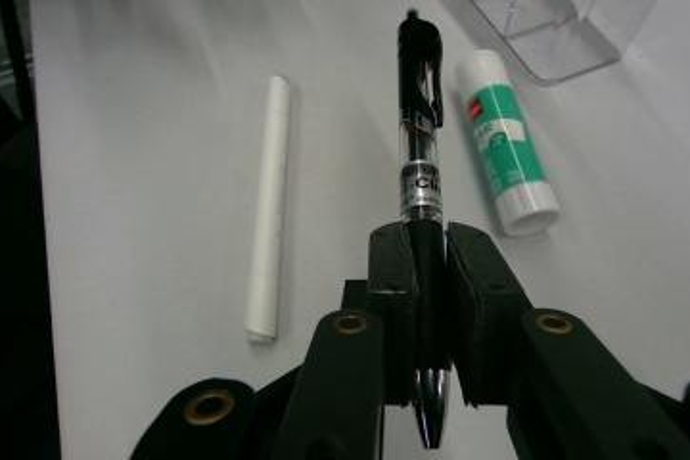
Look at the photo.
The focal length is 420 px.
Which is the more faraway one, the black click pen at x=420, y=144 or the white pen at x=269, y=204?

The white pen.

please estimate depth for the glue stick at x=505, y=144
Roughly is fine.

Approx. 19 cm.

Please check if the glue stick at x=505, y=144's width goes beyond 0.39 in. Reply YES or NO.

YES.

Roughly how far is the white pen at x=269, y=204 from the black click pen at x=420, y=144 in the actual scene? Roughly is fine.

Approx. 10 cm.

